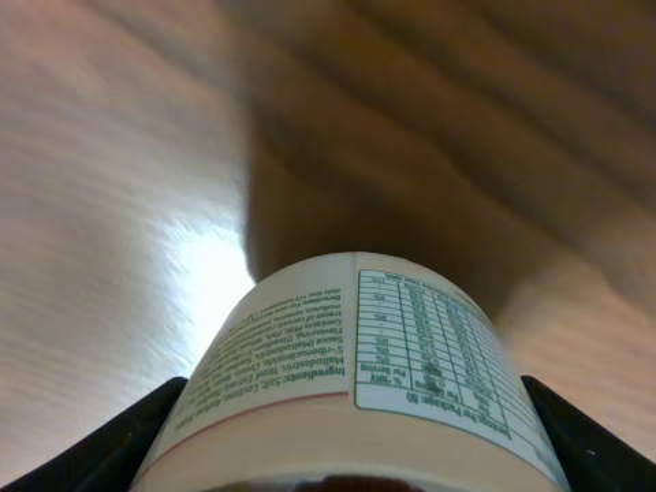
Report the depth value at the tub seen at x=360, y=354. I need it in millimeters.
The depth is 66 mm.
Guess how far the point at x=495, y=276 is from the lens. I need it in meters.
About 0.112 m from the camera.
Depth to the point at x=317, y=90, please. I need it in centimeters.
Roughly 9.6 cm.
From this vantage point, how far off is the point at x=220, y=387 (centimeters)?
It's about 6.8 cm away.
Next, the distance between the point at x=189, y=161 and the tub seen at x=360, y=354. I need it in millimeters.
Around 65 mm, point to point.
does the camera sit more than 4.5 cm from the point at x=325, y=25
yes
